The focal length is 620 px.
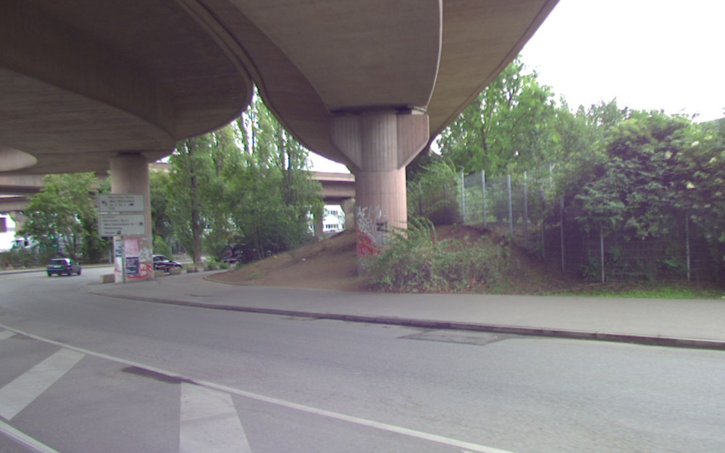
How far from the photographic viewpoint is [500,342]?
32.5 ft

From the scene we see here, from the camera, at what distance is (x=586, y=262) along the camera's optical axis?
53.6ft

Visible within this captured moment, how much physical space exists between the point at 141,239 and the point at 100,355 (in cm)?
2817

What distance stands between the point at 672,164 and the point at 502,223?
9.94 metres

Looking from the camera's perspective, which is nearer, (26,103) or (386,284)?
(386,284)

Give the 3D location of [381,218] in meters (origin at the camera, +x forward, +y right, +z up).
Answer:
(23.08, 0.76, 0.30)

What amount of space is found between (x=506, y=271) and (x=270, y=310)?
7.40 m

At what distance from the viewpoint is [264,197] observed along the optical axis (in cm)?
3923

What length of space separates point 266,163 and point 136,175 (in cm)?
3931

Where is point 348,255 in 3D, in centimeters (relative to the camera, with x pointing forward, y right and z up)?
(2858, -57, -131)

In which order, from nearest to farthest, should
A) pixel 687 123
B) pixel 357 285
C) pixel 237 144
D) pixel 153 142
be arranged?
pixel 687 123
pixel 357 285
pixel 153 142
pixel 237 144

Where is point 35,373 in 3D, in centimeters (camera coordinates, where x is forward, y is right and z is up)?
(861, -425, -188)

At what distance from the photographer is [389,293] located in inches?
739

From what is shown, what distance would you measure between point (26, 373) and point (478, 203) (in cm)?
2102

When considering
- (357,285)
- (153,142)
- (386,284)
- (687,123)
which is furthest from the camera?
(153,142)

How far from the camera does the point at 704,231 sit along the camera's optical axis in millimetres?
13663

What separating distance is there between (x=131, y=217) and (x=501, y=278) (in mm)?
24049

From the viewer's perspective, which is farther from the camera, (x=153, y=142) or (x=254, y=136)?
(x=254, y=136)

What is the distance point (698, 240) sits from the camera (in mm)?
14336

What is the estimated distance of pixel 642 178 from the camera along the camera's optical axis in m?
15.1

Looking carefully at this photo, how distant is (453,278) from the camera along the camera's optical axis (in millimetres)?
18793

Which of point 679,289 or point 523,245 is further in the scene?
point 523,245

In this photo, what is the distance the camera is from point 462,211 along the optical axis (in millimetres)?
26252
